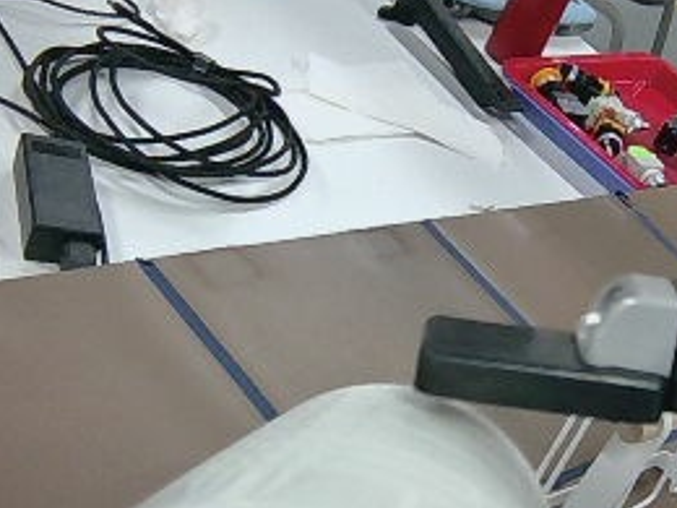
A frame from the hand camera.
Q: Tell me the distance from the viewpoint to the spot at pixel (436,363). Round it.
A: approximately 17 centimeters
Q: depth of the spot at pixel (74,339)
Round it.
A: approximately 66 centimeters
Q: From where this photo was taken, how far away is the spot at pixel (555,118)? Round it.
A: approximately 124 centimeters
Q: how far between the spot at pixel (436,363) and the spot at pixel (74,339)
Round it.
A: approximately 52 centimeters
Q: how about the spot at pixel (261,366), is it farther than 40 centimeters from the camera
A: yep
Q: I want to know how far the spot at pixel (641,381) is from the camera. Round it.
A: approximately 17 centimeters
